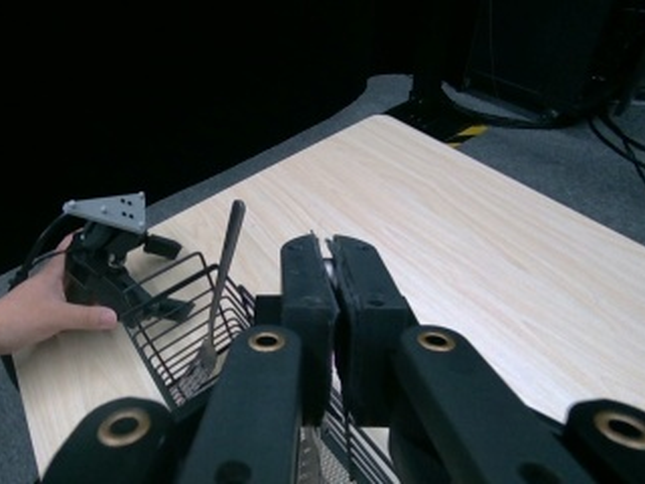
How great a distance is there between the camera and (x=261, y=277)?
0.490 metres

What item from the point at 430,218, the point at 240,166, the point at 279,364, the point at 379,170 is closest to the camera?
the point at 279,364

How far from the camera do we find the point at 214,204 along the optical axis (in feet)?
1.918

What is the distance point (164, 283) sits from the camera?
0.496m

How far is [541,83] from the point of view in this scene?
5.373ft

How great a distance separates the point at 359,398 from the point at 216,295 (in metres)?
0.264

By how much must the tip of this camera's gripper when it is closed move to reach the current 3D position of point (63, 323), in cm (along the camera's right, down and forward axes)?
(-24.1, 7.0, 27.6)

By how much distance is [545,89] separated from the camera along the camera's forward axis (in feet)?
5.382

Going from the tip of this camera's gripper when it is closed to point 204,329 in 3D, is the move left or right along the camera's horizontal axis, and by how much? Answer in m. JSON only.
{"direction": "left", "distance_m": 0.122}

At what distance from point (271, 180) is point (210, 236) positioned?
126 mm

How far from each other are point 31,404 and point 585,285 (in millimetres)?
556

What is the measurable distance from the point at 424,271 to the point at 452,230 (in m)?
0.071

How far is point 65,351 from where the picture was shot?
43.6cm

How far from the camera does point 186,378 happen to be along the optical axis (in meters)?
0.377

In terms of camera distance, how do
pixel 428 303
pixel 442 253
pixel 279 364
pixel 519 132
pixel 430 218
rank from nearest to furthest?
pixel 279 364
pixel 428 303
pixel 442 253
pixel 430 218
pixel 519 132

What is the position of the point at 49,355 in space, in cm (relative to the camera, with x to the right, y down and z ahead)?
(-28.6, 11.9, 43.3)

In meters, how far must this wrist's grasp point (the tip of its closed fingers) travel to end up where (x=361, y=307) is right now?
0.036

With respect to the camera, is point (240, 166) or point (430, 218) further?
point (240, 166)

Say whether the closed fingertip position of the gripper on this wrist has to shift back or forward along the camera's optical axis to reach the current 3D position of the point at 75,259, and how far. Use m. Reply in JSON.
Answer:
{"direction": "forward", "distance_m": 0.280}

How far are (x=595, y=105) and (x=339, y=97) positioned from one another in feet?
3.010

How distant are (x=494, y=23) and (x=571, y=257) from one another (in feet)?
4.647

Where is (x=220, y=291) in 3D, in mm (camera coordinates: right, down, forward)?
(-78, 37, 328)

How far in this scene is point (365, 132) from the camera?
67.8cm

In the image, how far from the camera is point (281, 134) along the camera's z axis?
4.954ft

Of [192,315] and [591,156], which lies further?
[591,156]

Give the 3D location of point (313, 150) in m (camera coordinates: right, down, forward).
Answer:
(-0.015, -0.137, 0.656)

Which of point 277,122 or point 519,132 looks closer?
point 277,122
